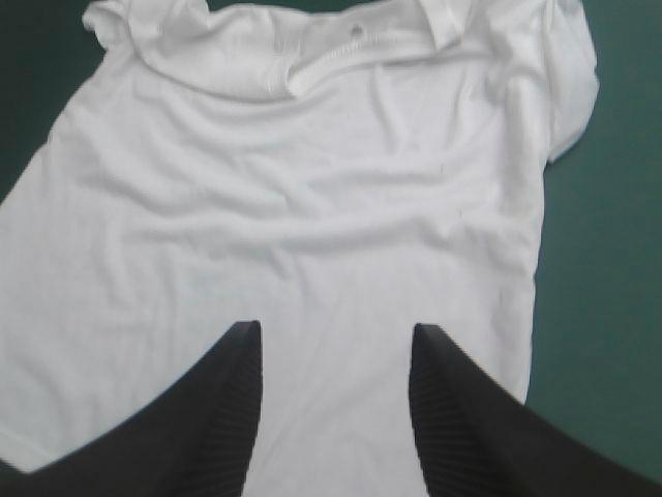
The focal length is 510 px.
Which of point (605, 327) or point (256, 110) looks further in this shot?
point (256, 110)

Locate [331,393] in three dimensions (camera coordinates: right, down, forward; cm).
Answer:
(0.1, 12.9, 39.1)

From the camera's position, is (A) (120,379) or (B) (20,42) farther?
(B) (20,42)

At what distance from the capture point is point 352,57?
1.653 ft

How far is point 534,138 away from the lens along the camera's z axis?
0.424 m

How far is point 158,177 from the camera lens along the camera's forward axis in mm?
497

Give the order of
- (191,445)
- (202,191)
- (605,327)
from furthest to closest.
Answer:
(202,191) > (605,327) > (191,445)

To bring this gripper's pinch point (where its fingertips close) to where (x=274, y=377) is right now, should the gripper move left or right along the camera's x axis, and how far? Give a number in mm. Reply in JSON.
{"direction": "left", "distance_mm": 45}

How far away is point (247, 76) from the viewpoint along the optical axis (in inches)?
20.45

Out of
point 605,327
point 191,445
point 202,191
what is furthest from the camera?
point 202,191

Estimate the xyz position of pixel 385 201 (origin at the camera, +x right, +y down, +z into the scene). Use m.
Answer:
(0.048, -0.020, 0.441)

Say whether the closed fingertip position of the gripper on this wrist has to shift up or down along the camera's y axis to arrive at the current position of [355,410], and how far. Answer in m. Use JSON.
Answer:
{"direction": "down", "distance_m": 0.107}

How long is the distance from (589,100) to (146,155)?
0.410m

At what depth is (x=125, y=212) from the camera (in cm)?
49.1

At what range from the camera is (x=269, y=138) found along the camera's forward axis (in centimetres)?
48.9

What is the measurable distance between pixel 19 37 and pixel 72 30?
73 mm

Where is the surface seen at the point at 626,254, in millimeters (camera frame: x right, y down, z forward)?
(223, 22, 387)

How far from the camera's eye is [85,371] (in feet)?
1.448

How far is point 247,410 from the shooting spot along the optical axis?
0.106 meters

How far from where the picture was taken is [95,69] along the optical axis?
0.570m

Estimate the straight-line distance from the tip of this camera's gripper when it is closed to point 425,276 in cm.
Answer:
29.5

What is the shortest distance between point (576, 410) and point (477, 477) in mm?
335

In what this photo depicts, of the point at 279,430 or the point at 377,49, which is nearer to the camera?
the point at 279,430

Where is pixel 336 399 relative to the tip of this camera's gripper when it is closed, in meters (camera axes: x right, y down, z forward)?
(0.004, 0.100, 0.266)

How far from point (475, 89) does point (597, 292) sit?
0.202 meters

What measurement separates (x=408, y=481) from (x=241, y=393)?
1.011 ft

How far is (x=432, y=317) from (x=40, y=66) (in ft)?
1.700
